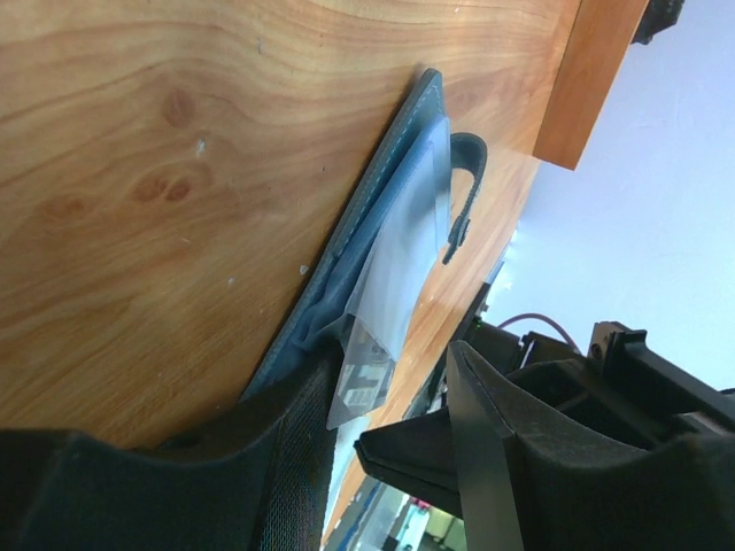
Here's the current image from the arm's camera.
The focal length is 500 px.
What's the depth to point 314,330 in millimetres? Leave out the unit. 127
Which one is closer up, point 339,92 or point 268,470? point 268,470
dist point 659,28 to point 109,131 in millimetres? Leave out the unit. 576
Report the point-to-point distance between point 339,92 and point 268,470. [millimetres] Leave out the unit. 71
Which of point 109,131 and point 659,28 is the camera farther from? point 659,28
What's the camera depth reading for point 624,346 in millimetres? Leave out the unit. 173
